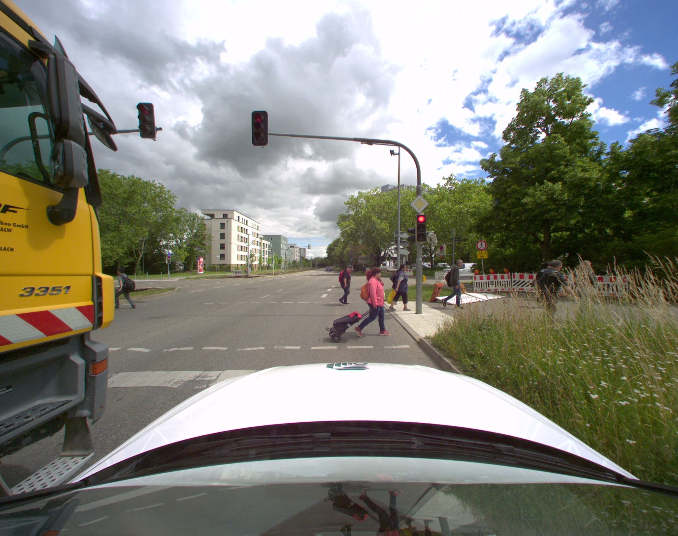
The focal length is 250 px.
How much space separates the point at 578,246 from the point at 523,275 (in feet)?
56.6

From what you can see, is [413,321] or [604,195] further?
[604,195]

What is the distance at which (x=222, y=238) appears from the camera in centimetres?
7179

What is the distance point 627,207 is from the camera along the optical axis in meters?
11.9

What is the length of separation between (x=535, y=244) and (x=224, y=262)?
7089 cm

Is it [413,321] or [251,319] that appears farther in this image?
[251,319]

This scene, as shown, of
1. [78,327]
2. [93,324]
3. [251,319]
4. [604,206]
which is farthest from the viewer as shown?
[604,206]

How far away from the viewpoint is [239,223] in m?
77.4

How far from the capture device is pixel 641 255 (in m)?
12.3

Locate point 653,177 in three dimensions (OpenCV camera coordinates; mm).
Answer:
(13806, -3906, 11323)

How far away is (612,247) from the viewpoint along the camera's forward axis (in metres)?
13.2

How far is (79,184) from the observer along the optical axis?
1414mm

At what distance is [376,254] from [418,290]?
129 ft

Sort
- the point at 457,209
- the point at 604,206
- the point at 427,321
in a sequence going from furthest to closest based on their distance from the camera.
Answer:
the point at 457,209 > the point at 604,206 > the point at 427,321

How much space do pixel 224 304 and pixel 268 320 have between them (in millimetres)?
4468

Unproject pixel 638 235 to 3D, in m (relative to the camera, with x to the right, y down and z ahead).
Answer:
(13.94, -1.45, 12.01)

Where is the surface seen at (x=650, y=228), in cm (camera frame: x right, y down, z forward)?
(1359, -167, 1123)

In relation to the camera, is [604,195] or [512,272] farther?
[512,272]

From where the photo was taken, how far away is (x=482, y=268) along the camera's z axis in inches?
745

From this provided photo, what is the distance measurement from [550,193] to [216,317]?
1528cm

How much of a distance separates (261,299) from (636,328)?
12.1 meters

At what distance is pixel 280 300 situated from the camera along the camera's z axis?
11836mm

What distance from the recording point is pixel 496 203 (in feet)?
52.3
